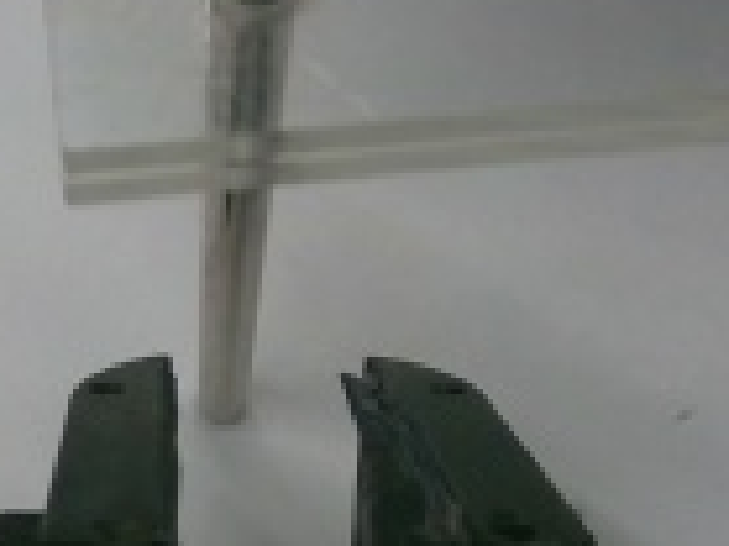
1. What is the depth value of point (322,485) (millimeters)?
129 millimeters.
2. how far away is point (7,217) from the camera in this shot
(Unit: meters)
0.150 meters.
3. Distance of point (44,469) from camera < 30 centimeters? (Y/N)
Y.
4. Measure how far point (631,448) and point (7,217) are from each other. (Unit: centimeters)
8.4 centimeters.
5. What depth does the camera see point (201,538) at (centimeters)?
12.5 centimeters.
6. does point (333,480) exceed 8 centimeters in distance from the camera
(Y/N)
Y.
